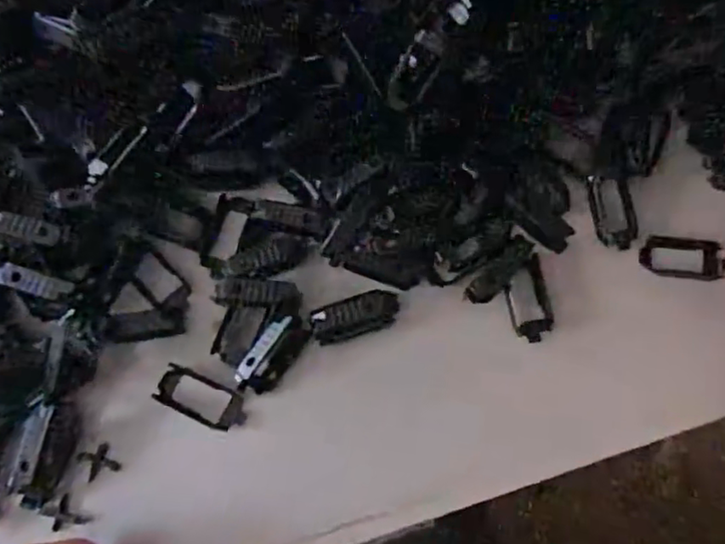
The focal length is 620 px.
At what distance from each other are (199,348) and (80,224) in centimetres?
9.7

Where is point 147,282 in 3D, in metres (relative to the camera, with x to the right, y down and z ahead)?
(-0.124, 0.006, 0.370)

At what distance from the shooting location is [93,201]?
360 mm

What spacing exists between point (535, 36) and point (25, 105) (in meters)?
0.311

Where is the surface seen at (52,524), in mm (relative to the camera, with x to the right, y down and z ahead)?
(-165, 134, 347)

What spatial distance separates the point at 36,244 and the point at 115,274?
0.043 meters

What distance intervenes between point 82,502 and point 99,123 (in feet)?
0.686

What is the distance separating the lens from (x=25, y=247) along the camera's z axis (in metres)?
0.354

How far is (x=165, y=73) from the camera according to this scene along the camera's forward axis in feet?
1.178

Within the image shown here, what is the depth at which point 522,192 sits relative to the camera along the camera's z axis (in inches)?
14.71

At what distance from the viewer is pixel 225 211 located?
0.376 meters

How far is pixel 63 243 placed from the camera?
1.175ft

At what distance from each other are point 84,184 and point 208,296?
92 mm

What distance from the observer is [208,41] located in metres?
0.360

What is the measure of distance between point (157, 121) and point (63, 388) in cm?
15.9

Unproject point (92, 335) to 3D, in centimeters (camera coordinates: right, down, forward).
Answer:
(-15.2, 3.5, 36.3)

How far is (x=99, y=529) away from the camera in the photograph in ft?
1.140

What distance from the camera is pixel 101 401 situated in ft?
1.180
